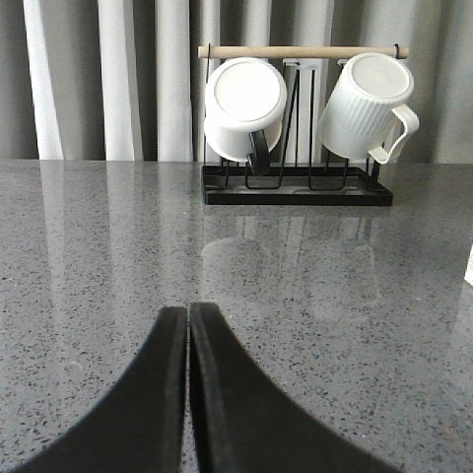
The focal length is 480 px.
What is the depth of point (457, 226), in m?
0.52
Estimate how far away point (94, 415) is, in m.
0.07
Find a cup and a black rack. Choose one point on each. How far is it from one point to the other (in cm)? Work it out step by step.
Cup: at (371, 93), depth ≈ 50.5 cm
Black rack: at (230, 182), depth ≈ 64.3 cm
Offset across the image ≈ 16.0 cm
Depth offset = 64.3 − 50.5 = 13.8 cm
Distance = √(offset across the image² + depth offset²) = √(16.0² + 13.8²) = 21.1 cm
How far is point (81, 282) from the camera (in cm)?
39.6
